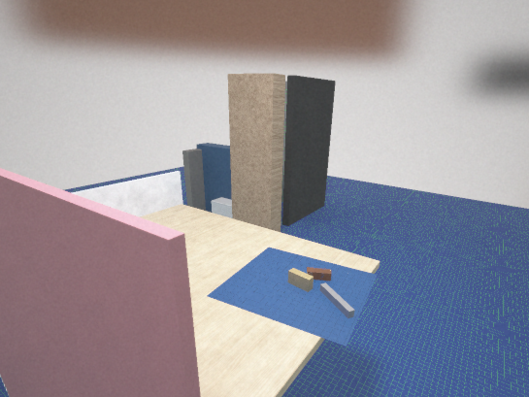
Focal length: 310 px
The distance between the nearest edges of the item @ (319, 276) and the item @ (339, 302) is 5.2 cm.
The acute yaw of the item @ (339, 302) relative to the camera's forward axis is 23 degrees.
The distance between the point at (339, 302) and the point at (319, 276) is 16.0 cm.
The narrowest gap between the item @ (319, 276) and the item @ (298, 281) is 3.4 cm.
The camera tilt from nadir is 73 degrees.
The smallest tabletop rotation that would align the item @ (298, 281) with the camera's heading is 47 degrees.
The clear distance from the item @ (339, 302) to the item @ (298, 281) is 2.4 cm.
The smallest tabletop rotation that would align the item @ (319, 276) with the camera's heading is 81 degrees.
